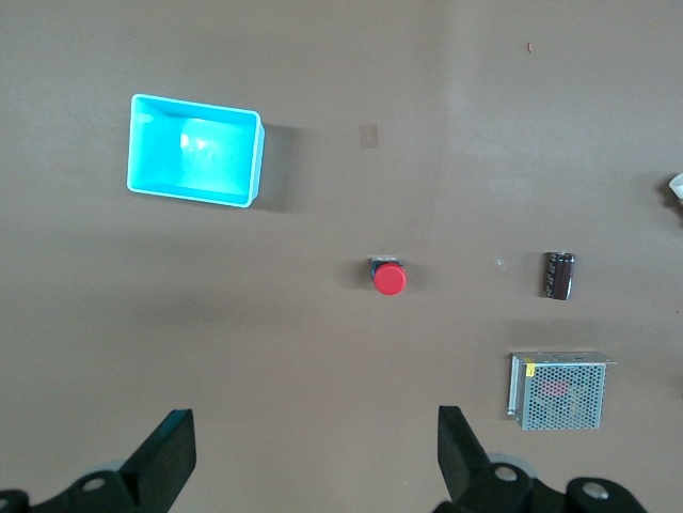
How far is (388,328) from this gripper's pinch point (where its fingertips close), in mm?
424

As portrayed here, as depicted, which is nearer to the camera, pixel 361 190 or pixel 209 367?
pixel 361 190

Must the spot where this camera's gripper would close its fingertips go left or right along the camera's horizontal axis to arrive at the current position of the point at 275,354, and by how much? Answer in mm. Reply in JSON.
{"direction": "left", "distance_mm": 87}

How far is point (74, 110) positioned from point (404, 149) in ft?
1.404

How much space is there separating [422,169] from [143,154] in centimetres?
34.7

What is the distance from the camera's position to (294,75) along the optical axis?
1.711 feet

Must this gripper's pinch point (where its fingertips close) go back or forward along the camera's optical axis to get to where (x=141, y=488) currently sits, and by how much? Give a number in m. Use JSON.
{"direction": "back", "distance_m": 0.051}

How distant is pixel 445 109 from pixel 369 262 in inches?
8.72

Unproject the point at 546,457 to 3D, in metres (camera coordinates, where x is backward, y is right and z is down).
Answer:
(-0.619, 0.305, 0.297)

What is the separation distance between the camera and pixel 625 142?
0.541 metres

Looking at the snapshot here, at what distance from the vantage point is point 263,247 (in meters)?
0.559

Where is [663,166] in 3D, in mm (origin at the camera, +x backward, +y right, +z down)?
(-547, 425, -126)

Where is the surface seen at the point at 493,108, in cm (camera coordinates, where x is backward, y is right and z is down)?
(-53.2, 19.2, -19.7)

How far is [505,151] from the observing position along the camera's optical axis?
1.776ft

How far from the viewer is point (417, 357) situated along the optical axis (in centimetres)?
58.9

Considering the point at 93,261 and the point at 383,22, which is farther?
the point at 93,261

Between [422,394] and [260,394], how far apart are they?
233mm

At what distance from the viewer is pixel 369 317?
578 millimetres

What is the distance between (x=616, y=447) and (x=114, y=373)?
749mm

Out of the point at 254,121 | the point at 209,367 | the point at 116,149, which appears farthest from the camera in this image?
the point at 209,367

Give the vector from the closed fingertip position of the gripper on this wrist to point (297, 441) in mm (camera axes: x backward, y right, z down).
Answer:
(-445, -60, 205)

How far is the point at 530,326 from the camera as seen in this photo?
0.583m

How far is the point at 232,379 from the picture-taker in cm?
59.1

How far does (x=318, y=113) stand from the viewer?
20.88 inches

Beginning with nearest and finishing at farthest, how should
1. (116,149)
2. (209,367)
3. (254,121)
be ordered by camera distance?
(254,121), (116,149), (209,367)

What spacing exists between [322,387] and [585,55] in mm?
562

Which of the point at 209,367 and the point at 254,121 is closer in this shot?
the point at 254,121
